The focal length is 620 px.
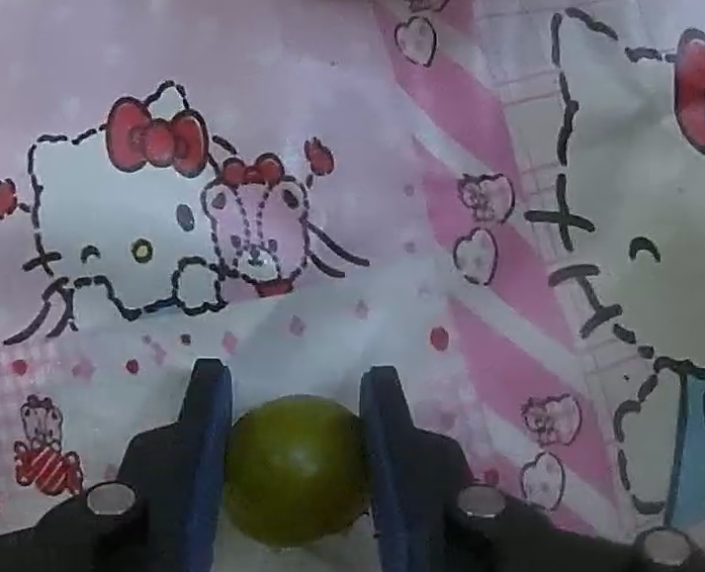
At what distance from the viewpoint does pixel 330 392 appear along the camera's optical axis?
13.3 cm

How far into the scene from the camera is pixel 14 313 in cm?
11.7

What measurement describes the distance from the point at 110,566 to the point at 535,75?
142 mm

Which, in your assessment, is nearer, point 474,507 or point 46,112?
point 474,507

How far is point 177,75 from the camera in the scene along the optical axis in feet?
0.433

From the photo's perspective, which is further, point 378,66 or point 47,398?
point 378,66

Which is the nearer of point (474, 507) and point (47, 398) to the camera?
point (474, 507)

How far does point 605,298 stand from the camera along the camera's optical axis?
0.474ft

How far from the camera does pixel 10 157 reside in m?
0.120

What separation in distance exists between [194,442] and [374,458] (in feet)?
0.100

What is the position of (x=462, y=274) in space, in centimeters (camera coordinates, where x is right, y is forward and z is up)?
(2.5, 14.2, 0.2)

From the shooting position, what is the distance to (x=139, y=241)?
125 millimetres

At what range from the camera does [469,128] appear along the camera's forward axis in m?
0.145

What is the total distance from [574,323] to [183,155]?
98 mm

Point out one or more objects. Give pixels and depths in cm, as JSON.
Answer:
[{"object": "patterned tablecloth", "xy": [188, 63], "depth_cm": 13.3}]

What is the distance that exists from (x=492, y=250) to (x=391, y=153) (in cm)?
3.3

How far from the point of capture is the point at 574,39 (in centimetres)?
15.0

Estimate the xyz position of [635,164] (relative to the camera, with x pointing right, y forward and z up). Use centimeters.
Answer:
(7.5, 15.0, 3.0)
